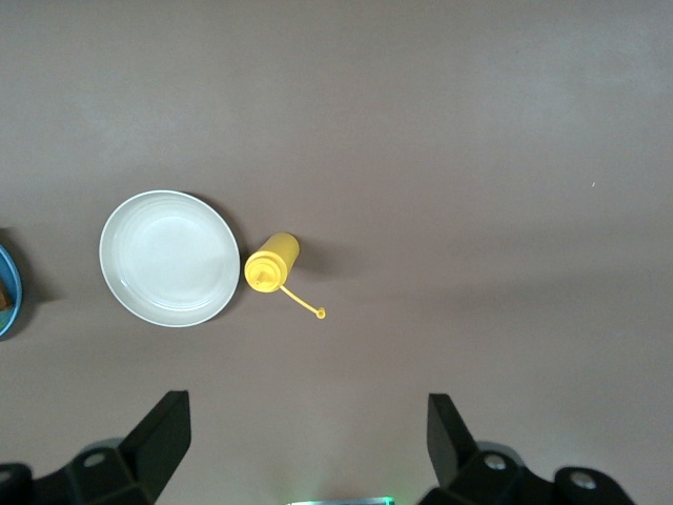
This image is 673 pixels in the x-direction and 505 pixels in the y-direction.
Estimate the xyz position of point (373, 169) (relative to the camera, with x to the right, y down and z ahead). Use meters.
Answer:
(0.048, -0.116, 0.560)

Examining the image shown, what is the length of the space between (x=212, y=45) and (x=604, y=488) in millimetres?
589

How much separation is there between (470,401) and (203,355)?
0.424 metres

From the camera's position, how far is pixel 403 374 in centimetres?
62.9

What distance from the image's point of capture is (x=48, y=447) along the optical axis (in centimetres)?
67.0

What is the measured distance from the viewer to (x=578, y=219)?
57.1cm

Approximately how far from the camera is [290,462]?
0.668 metres

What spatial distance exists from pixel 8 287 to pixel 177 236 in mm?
265

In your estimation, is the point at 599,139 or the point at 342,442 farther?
the point at 342,442

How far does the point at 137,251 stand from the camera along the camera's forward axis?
23.05 inches

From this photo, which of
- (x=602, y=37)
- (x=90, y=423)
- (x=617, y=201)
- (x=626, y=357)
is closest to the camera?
(x=602, y=37)

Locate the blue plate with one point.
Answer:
[9,291]

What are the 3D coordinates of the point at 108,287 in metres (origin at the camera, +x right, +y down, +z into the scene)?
(-0.344, 0.050, 0.605)

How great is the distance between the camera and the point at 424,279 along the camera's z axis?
1.949 ft

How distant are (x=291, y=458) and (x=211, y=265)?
1.132 feet

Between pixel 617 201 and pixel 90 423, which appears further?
pixel 90 423

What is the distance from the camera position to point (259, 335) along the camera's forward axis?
0.618 metres

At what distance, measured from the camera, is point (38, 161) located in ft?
1.855
